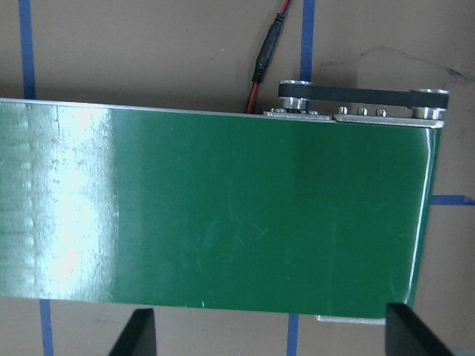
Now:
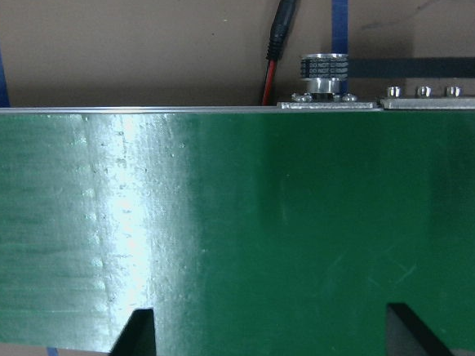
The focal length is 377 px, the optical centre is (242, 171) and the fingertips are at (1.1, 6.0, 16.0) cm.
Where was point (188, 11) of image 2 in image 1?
[194, 39]
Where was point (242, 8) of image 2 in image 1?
[236, 42]
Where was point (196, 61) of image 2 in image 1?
[197, 78]
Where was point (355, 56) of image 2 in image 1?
[317, 84]
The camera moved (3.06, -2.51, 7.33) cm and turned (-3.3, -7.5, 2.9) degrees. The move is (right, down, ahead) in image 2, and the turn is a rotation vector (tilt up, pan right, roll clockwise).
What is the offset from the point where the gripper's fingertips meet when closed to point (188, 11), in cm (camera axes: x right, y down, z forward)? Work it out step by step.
Same point in image 1: (194, 39)
Lens distortion: small
Without the rotation = (194, 39) rotated by (3.3, 7.5, -2.9) degrees = (236, 17)
Shift in x = 236 - 188 = 48 px
Pixels from centre = 236 - 242 = -6 px
Depth = (focal length * move right - pixels from centre * move ahead) / shift = (377 * 3.06 - (-6) * 7.33) / 48 = (1153.62 - (-43.98)) / 48 = 1197.6 / 48 = 24.9 cm
Right of the camera = (x - centre x) * depth / focal length = (188 - 242) * 24.9 / 377 = -3.6 cm
Down from the camera = (y - centre y) * depth / focal length = (11 - 171) * 24.9 / 377 = -10.6 cm
Offset = (right, down, depth) - fingertips = (-3.6, -10.6, 24.9) - (1.1, 6.0, 16.0) = (-4.7, -16.6, 8.9) cm
Between the fingers? no
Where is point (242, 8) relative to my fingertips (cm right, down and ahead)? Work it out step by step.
Same point in image 1: (236, 42)
Lens distortion: small
Without the rotation = (236, 42) rotated by (3.3, 7.5, -2.9) degrees = (279, 16)
Shift in x = 279 - 242 = 37 px
Pixels from centre = 279 - 242 = 37 px
Depth = (focal length * move right - pixels from centre * move ahead) / shift = (377 * 3.06 - 37 * 7.33) / 37 = (1153.62 - 271.21) / 37 = 882.41 / 37 = 23.8 cm
Right of the camera = (x - centre x) * depth / focal length = (242 - 242) * 23.8 / 377 = 0.0 cm
Down from the camera = (y - centre y) * depth / focal length = (8 - 171) * 23.8 / 377 = -10.3 cm
Offset = (right, down, depth) - fingertips = (0.0, -10.3, 23.8) - (1.1, 6.0, 16.0) = (-1.1, -16.3, 7.8) cm
Between the fingers? no
